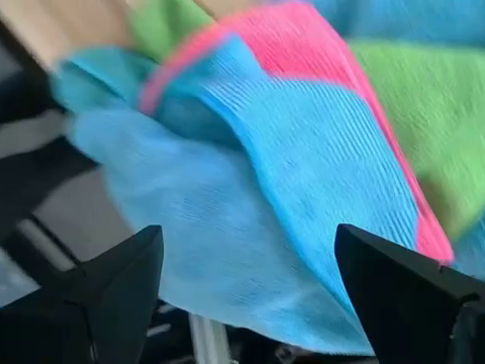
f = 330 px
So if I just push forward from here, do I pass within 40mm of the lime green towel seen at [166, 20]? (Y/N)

N.

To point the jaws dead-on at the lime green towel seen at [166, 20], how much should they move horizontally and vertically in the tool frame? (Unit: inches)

Left by 1.8in / up by 3.1in.

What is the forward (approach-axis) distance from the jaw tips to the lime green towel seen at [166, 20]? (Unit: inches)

Approx. 5.2in.

